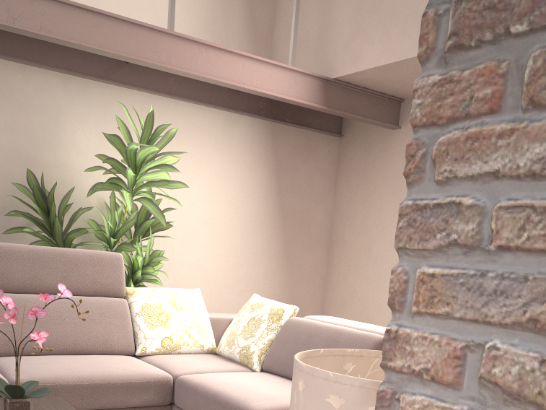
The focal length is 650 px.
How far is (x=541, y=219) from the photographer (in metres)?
0.68

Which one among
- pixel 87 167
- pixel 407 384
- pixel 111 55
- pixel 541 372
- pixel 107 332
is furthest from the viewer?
pixel 87 167

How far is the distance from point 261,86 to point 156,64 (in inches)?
29.2

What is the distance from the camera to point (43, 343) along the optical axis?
3409 millimetres

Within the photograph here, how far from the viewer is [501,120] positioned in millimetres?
755

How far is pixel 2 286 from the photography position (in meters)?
3.48

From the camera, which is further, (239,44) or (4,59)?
(239,44)

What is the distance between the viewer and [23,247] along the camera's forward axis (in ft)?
11.8

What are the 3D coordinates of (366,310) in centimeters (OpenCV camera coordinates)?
(76, 83, 534)

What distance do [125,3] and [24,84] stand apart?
0.95 meters

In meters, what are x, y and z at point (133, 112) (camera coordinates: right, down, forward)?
(-0.96, -0.60, 4.93)

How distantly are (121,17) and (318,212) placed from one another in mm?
2320

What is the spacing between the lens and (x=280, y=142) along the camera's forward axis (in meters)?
5.59

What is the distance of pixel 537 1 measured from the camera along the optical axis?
0.74 metres

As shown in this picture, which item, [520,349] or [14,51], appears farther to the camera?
[14,51]

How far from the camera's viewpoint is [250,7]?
5575 millimetres

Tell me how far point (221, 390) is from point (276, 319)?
0.81 metres

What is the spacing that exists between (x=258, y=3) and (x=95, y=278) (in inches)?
109

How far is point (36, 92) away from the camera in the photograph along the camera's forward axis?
4.58 meters

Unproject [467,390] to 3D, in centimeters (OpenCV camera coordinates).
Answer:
(23, 21, 73)

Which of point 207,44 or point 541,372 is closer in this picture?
point 541,372

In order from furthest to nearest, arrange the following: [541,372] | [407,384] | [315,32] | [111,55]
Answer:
1. [315,32]
2. [111,55]
3. [407,384]
4. [541,372]

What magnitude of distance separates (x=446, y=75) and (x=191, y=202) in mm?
4391
